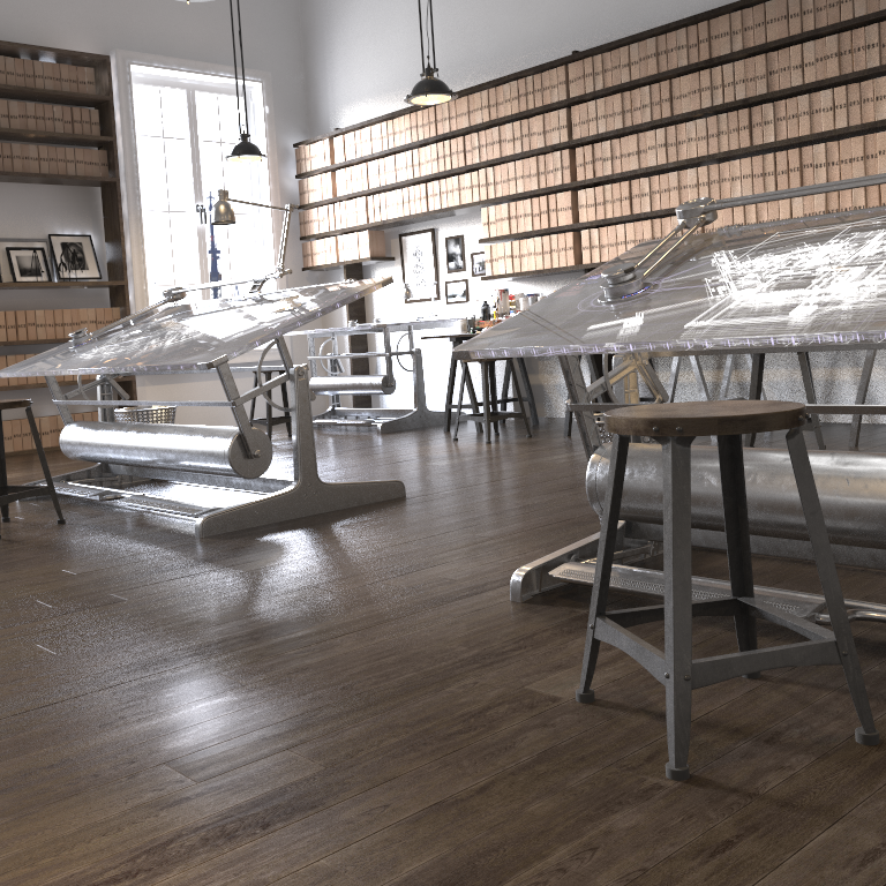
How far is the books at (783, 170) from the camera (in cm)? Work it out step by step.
Endpoints: (781, 151), (783, 189)
True size ≈ 21.3 cm
Size in the image = √((783 - 781)² + (189 - 151)²) = 38 px
Focal length ≈ 1020 px
Depth = focal length · true size / size in the image = 1020 · 21.3 / 38 = 571.7 cm
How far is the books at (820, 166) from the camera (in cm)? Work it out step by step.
Endpoints: (819, 143), (820, 183)
True size ≈ 22.0 cm
Size in the image = √((820 - 819)² + (183 - 143)²) = 40 px
Depth = focal length · true size / size in the image = 1020 · 22.0 / 40 = 561.0 cm
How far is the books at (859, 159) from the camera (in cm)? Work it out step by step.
Endpoints: (856, 136), (858, 177)
True size ≈ 21.7 cm
Size in the image = √((858 - 856)² + (177 - 136)²) = 41 px
Depth = focal length · true size / size in the image = 1020 · 21.7 / 41 = 539.9 cm
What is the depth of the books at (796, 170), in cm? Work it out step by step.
Endpoints: (794, 148), (796, 187)
True size ≈ 21.9 cm
Size in the image = √((796 - 794)² + (187 - 148)²) = 39 px
Depth = focal length · true size / size in the image = 1020 · 21.9 / 39 = 572.8 cm
